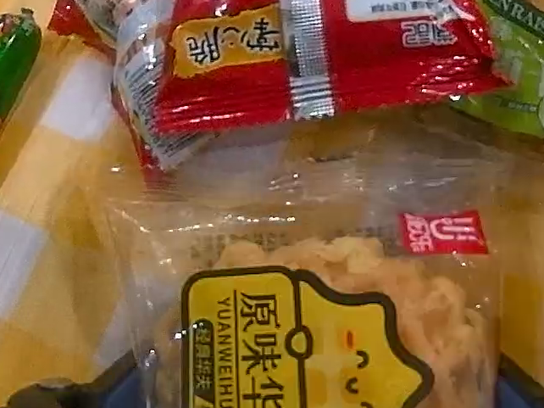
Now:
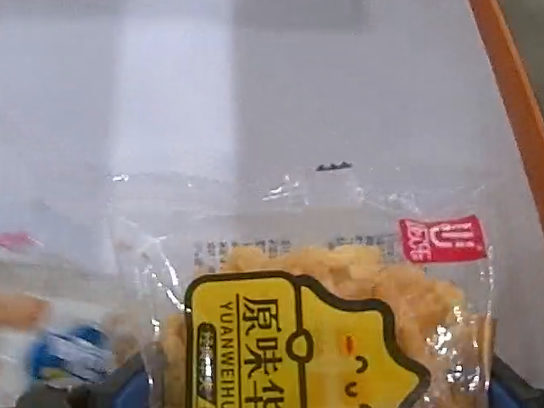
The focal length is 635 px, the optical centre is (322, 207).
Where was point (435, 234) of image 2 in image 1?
moved
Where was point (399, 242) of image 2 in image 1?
moved
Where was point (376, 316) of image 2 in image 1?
moved
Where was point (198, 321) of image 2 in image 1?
moved
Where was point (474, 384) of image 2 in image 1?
moved
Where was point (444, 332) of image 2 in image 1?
moved
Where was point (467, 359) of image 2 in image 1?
moved
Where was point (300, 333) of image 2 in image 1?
moved
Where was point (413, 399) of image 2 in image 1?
moved
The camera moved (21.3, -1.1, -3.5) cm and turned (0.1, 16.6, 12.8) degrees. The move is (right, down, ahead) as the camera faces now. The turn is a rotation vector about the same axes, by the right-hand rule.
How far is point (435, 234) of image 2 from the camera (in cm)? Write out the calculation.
Same point in image 1: it moved, so can't triangulate
Depth ≈ 13.1 cm
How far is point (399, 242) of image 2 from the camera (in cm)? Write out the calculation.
Same point in image 1: it moved, so can't triangulate
Depth ≈ 12.9 cm
